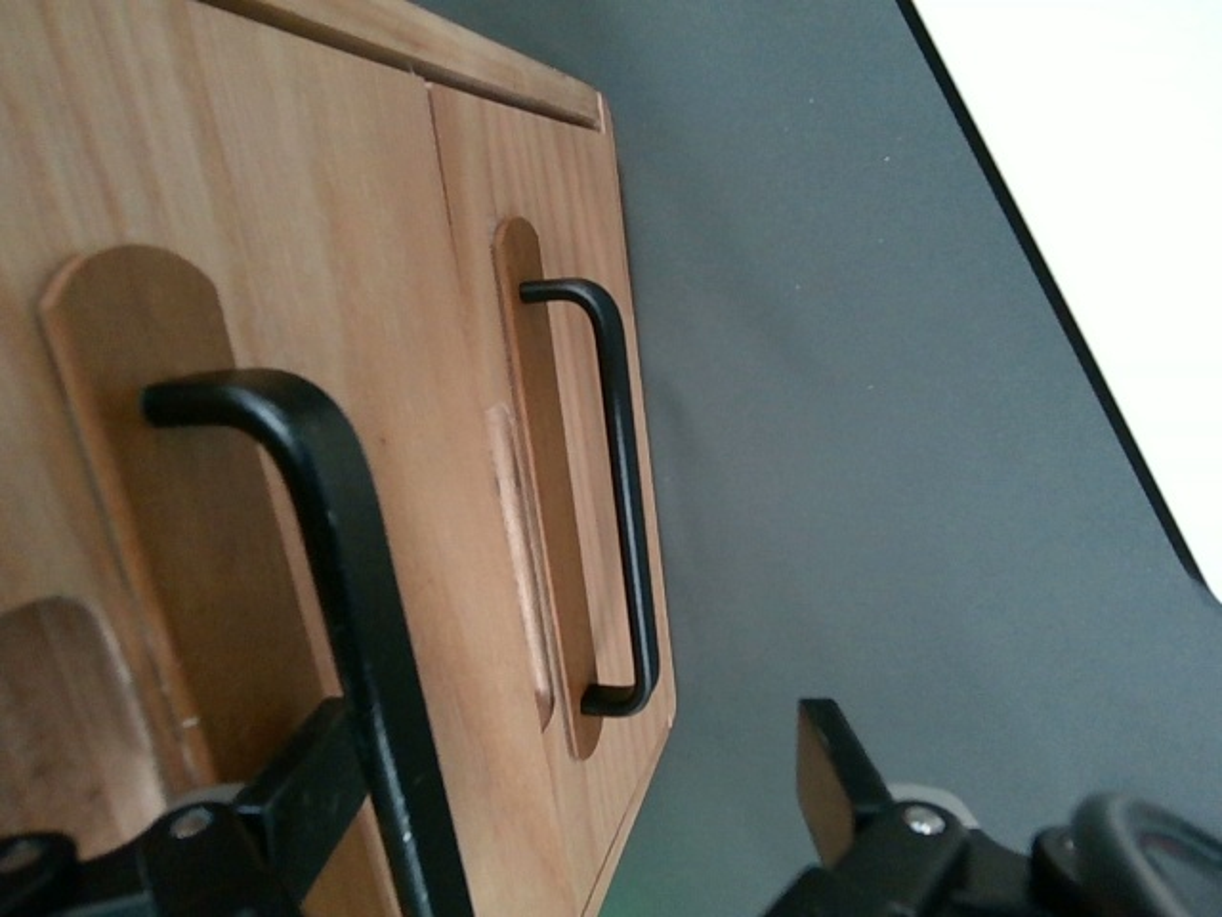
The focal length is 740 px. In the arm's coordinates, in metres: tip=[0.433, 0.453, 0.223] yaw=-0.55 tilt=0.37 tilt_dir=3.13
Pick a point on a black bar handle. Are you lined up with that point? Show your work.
Black bar handle: at (363, 572)
Going straight down, the gripper lands at: (754, 417)
Gap right in the image ≈ -0.019 m
Gap up in the image ≈ 0.047 m (measured parallel to the ground, though from here the point appears below the landing spot)
Image right, in the arm's axes = (cos(yaw), sin(yaw)) = (cos(-0.55), sin(-0.55)) = (0.853, -0.523)
Image up, in the arm's axes = (-sin(yaw), cos(yaw)) = (0.523, 0.853)
Move = gap right × image right + gap up × image up = -0.019 × (0.853, -0.523) + 0.047 × (0.523, 0.853) = (0.008, 0.050) m
Target = tip + move = (0.433, 0.453) + (0.008, 0.050) = (0.441, 0.503) m
Distance to move = √(0.008² + 0.050²) = 0.051 m
Lined up (within 0.02 m)? 0.051 ≥ 0.02, so no
